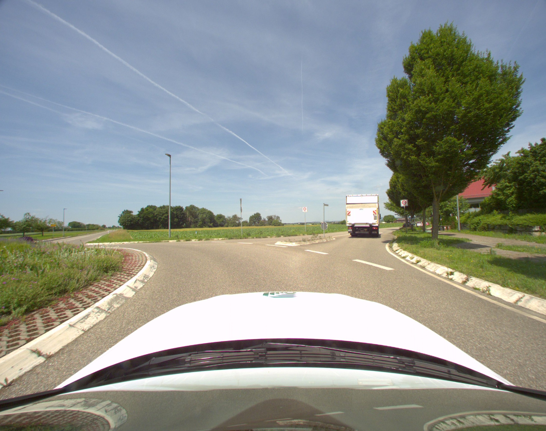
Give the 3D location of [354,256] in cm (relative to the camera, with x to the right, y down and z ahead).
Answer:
(306, 163, 801)

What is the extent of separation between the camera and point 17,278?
3348mm

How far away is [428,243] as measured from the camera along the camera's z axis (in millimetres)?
8734

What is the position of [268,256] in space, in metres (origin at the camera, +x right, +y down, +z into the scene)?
(-0.35, 1.71, 8.43)

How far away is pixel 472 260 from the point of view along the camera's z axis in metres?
5.88

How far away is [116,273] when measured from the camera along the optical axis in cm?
517

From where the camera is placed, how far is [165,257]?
815cm

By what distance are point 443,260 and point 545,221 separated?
14321 mm

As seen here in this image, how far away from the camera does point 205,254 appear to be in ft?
29.6

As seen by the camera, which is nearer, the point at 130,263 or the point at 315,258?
the point at 130,263

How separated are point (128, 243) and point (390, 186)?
29.6 metres

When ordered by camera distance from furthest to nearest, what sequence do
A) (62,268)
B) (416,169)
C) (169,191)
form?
(169,191) > (416,169) > (62,268)

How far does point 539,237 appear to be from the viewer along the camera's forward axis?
11665 mm

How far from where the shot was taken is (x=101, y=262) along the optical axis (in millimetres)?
5197

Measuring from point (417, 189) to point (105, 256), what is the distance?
11.9 m

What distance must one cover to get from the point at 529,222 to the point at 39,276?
22644mm

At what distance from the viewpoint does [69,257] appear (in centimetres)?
504

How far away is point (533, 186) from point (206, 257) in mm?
20812

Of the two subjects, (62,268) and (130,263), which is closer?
(62,268)

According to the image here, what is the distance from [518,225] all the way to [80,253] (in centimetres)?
2357

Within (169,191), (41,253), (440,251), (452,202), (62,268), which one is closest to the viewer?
(62,268)

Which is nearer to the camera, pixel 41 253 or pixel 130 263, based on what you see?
pixel 41 253

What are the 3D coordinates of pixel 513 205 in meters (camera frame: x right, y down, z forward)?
(19.98, -0.69, 17.23)
